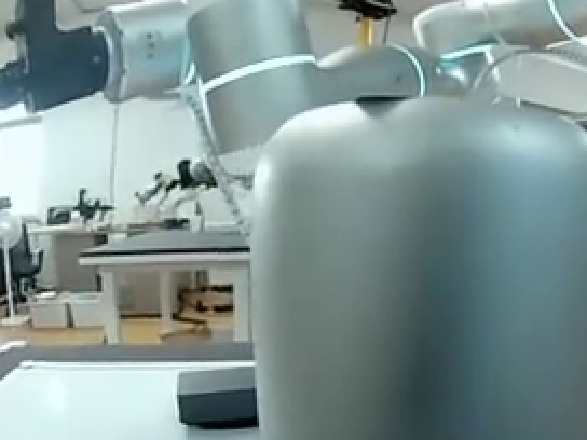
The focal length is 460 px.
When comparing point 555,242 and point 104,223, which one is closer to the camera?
point 555,242

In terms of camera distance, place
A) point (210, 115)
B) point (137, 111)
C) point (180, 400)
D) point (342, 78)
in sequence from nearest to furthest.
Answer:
point (180, 400), point (210, 115), point (342, 78), point (137, 111)

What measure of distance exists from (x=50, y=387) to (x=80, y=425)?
0.371ft

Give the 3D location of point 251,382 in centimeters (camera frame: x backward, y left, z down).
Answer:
(-35.3, 3.8, 12.8)

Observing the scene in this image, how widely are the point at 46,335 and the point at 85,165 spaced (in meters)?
2.366

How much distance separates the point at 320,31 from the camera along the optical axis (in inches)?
157.08

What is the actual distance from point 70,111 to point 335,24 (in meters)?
3.196

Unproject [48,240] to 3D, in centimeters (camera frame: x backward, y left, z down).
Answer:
(-439.1, 264.8, 6.5)

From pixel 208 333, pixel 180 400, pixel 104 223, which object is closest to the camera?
pixel 180 400

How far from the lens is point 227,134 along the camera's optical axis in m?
0.358

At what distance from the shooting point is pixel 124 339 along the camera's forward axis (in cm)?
293.7

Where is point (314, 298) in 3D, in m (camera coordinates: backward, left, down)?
(-0.060, -0.003, 0.010)

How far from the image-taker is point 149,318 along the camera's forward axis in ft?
11.906

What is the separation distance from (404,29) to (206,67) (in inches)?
157.50

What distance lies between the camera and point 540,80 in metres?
4.441

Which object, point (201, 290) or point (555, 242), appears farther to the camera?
point (201, 290)

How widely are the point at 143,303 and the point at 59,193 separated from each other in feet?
7.157

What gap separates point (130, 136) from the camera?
4.985m

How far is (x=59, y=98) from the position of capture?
13.90 inches

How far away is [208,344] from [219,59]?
1.220 ft

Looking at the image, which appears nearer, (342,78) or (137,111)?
(342,78)

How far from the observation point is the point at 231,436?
32.8 cm

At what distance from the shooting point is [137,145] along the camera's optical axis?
4993 millimetres
